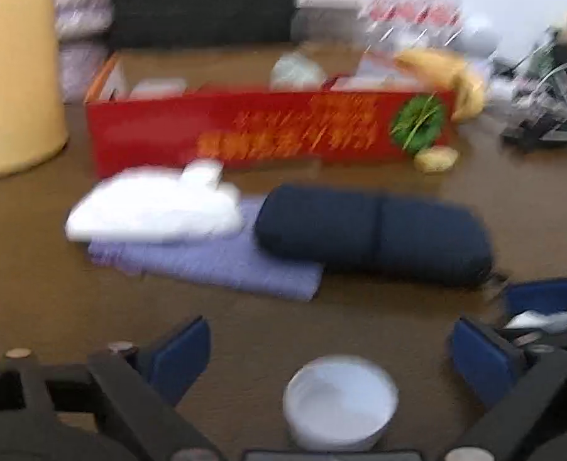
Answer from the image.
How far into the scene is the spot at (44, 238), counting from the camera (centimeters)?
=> I'd estimate 28.7 cm.
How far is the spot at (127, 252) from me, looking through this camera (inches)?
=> Somewhere near 10.4 in.
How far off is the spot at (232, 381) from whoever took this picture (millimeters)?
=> Around 193 mm.
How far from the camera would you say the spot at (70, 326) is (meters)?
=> Approximately 0.217 m.
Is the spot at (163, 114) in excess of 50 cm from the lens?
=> no
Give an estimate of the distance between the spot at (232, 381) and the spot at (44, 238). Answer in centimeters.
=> Around 17.8 cm, point to point.
